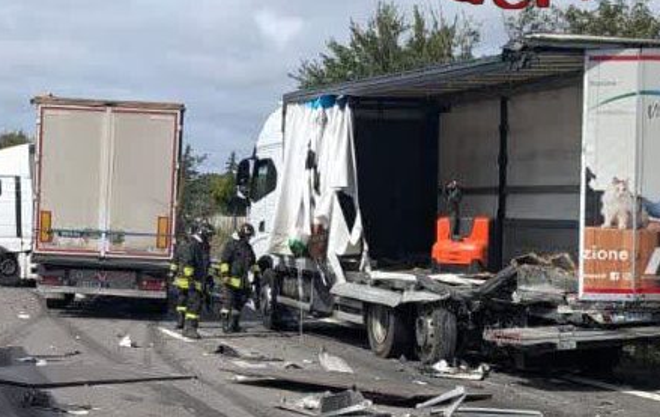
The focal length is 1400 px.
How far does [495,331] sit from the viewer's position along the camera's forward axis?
1501 centimetres

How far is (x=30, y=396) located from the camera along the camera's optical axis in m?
13.1

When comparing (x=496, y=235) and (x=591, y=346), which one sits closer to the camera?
(x=591, y=346)

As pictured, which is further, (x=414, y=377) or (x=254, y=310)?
(x=254, y=310)

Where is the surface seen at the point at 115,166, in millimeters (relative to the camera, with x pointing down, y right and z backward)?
(-670, -3436, -22936)

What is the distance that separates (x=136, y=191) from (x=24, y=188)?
27.1 feet

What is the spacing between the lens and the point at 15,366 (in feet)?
50.6

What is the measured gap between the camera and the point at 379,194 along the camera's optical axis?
20.4 meters

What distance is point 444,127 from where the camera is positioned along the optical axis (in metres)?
20.8

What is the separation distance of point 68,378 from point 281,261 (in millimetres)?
7075

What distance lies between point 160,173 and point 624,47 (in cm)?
1092

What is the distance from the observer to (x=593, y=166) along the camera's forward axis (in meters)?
13.9

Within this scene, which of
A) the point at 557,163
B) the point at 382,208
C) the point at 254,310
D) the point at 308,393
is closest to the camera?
the point at 308,393

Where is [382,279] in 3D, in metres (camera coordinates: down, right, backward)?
(0.90, 0.67, -17.86)

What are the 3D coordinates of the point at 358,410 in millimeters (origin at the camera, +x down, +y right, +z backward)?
(1777, 251, -12366)

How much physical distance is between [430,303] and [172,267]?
26.8 feet

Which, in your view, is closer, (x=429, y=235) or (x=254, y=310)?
(x=429, y=235)

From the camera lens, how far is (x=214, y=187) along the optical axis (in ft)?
183

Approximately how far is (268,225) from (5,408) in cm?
964

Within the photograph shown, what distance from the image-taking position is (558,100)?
17030mm

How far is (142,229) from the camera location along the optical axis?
75.7 feet

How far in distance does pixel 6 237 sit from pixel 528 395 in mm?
19158

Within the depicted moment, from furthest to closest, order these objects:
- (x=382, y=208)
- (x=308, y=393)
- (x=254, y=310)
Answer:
1. (x=254, y=310)
2. (x=382, y=208)
3. (x=308, y=393)
